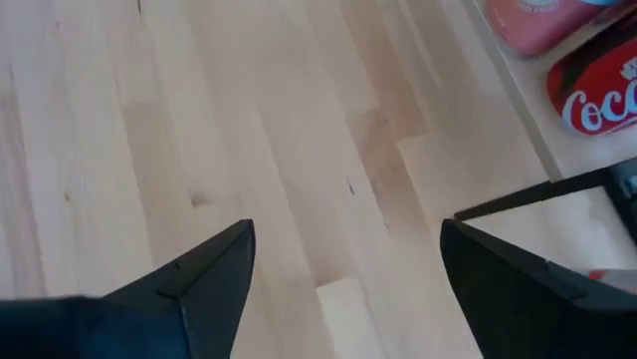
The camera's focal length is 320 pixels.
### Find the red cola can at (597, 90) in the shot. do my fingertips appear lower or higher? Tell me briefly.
The fingertips are lower in the shot.

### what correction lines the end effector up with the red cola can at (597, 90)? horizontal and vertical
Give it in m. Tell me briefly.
0.166 m to the right and 0.037 m up, roughly.

